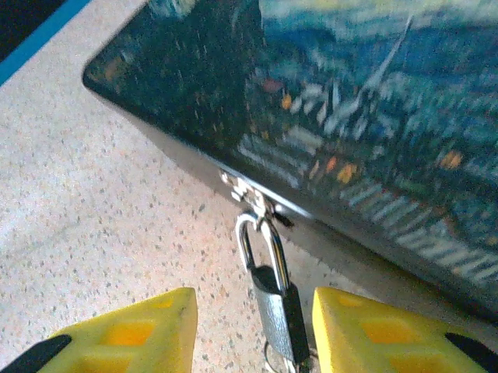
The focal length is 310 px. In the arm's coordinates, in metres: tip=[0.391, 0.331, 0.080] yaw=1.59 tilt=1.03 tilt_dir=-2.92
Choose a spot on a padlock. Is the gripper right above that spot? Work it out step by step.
Padlock: at (279, 311)
Spot straight below the gripper: (273, 313)
Gap right in the picture ≈ 0.002 m
Gap up in the picture ≈ 0.000 m
Picture right, in the arm's axes = (cos(yaw), sin(yaw)) = (cos(1.59), sin(1.59)) = (-0.019, 1.000)
Picture up, in the arm's axes = (-sin(yaw), cos(yaw)) = (-1.000, -0.019)
Move = gap right · picture right + gap up · picture up = 0.002 · (-0.019, 1.000) + 0.000 · (-1.000, -0.019) = (0.000, 0.002) m
Target = tip + move = (0.391, 0.331) + (0.000, 0.002) = (0.391, 0.333) m
Distance to move = √(0.000² + 0.002²) = 0.002 m
Lined up (within 0.02 m)? 0.002 < 0.02, so yes
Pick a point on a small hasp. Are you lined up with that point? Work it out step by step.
Small hasp: at (243, 190)
Spot straight below the gripper: (273, 313)
Gap right in the picture ≈ 0.001 m
Gap up in the picture ≈ 0.032 m
Picture right, in the arm's axes = (cos(yaw), sin(yaw)) = (cos(1.59), sin(1.59)) = (-0.019, 1.000)
Picture up, in the arm's axes = (-sin(yaw), cos(yaw)) = (-1.000, -0.019)
Move = gap right · picture right + gap up · picture up = 0.001 · (-0.019, 1.000) + 0.032 · (-1.000, -0.019) = (-0.032, 0.000) m
Target = tip + move = (0.391, 0.331) + (-0.032, 0.000) = (0.359, 0.331) m
Distance to move = √((-0.032)² + 0.000²) = 0.032 m
Lined up (within 0.02 m)? 0.032 ≥ 0.02, so no
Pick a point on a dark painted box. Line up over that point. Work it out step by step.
Dark painted box: at (350, 93)
Spot straight below the gripper: (273, 313)
Gap right in the picture ≈ 0.038 m
Gap up in the picture ≈ 0.049 m
Picture right, in the arm's axes = (cos(yaw), sin(yaw)) = (cos(1.59), sin(1.59)) = (-0.019, 1.000)
Picture up, in the arm's axes = (-sin(yaw), cos(yaw)) = (-1.000, -0.019)
Move = gap right · picture right + gap up · picture up = 0.038 · (-0.019, 1.000) + 0.049 · (-1.000, -0.019) = (-0.050, 0.037) m
Target = tip + move = (0.391, 0.331) + (-0.050, 0.037) = (0.341, 0.368) m
Distance to move = √((-0.050)² + 0.037²) = 0.062 m
Lined up before the move (within 0.02 m)? 0.062 ≥ 0.02, so no
